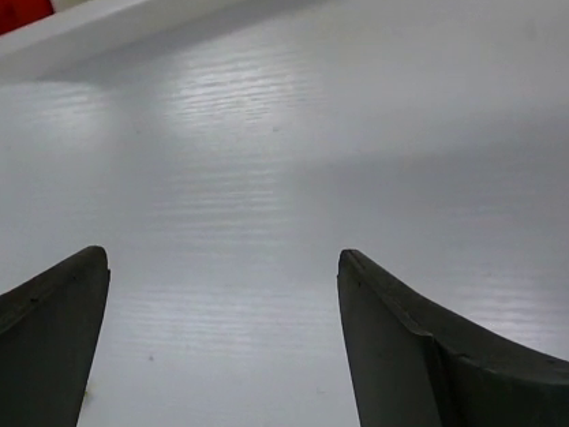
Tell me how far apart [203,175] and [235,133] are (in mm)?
28

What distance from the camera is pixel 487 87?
0.24m

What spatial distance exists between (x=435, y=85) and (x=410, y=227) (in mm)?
68

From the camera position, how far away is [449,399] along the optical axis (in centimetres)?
7.2

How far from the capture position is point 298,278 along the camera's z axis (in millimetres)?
281

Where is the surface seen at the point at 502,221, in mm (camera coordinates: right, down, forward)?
(100, 4, 256)

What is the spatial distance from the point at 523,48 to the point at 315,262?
0.448 feet

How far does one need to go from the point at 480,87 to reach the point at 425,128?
29mm

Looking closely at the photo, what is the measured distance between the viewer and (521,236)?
0.839ft

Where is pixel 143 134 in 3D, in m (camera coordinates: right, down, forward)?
(-0.074, -0.042, 0.277)

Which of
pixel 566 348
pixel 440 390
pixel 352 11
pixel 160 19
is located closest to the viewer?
pixel 440 390

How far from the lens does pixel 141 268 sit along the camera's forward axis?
11.69 inches

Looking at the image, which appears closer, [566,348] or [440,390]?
[440,390]

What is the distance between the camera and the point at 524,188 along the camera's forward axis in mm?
250

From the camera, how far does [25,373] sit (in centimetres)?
9.2

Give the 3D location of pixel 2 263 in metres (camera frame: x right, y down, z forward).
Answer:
(-0.173, 0.031, 0.314)

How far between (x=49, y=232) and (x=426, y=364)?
0.27 metres

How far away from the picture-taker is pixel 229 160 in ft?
0.89

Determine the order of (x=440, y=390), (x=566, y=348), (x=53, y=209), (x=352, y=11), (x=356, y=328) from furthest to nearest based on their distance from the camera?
(x=53, y=209), (x=566, y=348), (x=352, y=11), (x=356, y=328), (x=440, y=390)

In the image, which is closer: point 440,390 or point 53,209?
point 440,390

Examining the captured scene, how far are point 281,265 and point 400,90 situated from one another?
0.344 feet

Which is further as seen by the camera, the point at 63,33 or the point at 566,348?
the point at 566,348

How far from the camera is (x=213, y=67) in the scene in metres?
0.26
